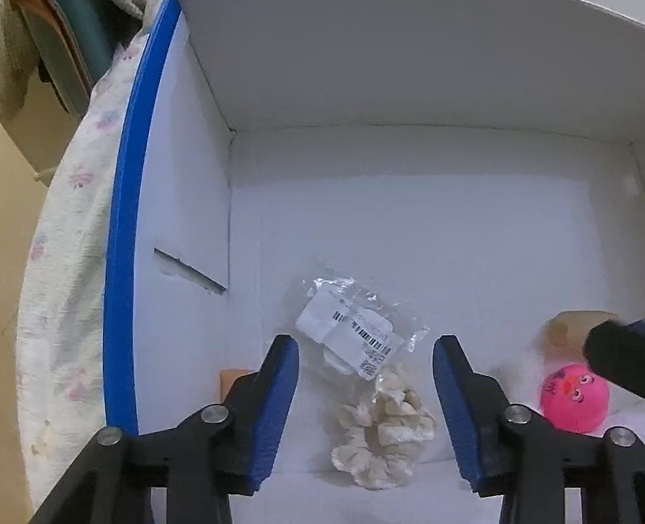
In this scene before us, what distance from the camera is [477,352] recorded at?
0.639 feet

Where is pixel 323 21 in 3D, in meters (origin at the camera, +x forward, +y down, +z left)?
(0.144, -0.110, 0.002)

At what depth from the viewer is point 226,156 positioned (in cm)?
22.0

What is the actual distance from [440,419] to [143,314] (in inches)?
6.36

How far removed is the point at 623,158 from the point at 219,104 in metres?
0.307

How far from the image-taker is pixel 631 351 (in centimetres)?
7.9

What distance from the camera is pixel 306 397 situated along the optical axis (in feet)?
0.640

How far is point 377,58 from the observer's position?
0.555 feet

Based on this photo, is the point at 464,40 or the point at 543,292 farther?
the point at 543,292

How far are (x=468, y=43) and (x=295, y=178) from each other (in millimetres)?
129

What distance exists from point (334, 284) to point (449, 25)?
152 millimetres

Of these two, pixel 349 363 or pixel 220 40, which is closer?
pixel 220 40

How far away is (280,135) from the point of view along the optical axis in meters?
0.231

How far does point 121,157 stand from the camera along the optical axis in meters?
0.102

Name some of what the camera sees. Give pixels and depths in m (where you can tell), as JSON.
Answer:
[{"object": "pink ball", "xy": [573, 396], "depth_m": 0.156}, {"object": "clear plastic bag", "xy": [375, 403]}]

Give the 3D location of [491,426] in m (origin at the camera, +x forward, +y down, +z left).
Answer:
(0.070, 0.038, -0.037)

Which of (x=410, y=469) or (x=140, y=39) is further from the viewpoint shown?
(x=140, y=39)

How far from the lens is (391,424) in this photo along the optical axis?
0.165m
